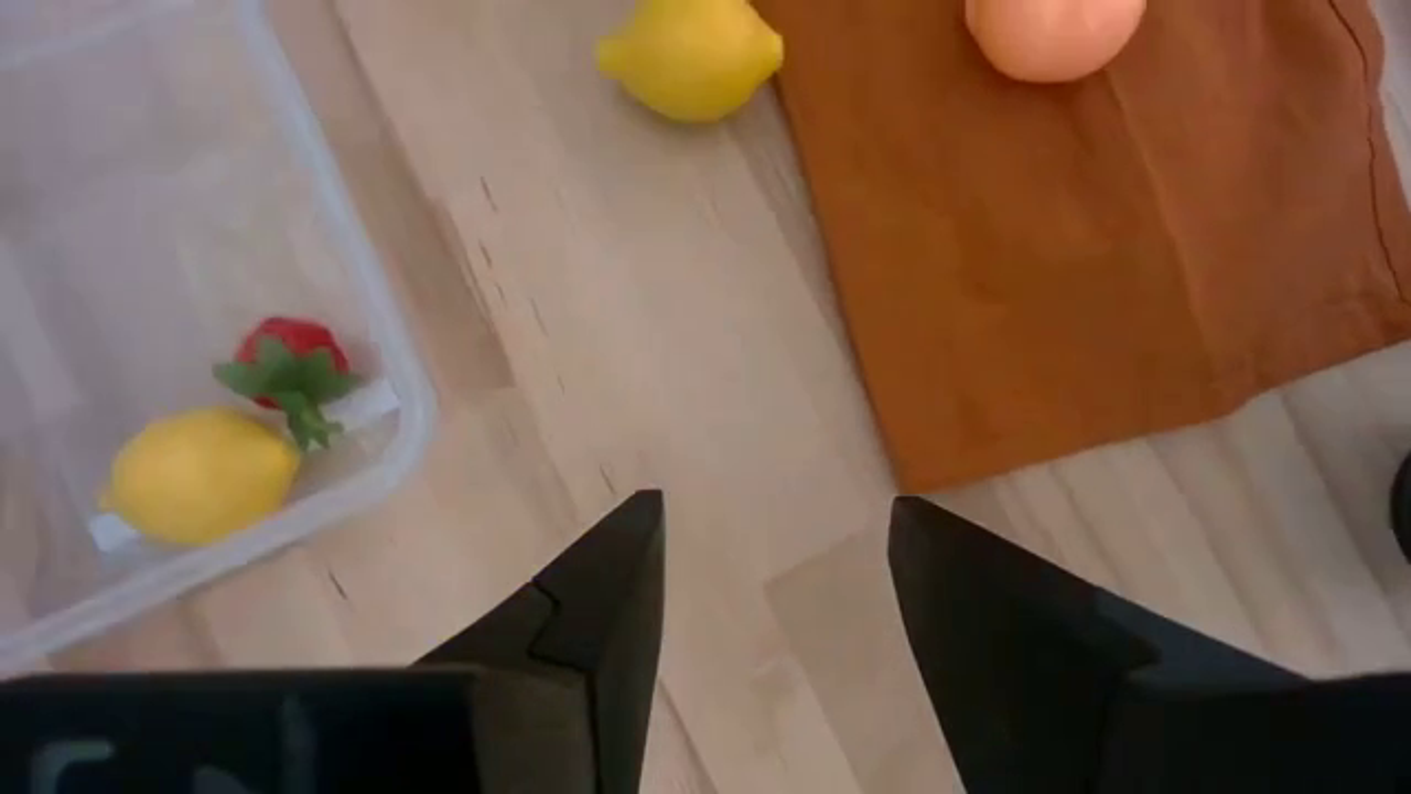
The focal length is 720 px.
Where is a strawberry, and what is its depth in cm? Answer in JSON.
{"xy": [287, 371], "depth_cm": 22.4}
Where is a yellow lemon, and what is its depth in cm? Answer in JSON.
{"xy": [693, 54], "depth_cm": 23.3}
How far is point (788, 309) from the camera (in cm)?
26.6
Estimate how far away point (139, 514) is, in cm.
21.3
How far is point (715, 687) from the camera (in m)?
0.26
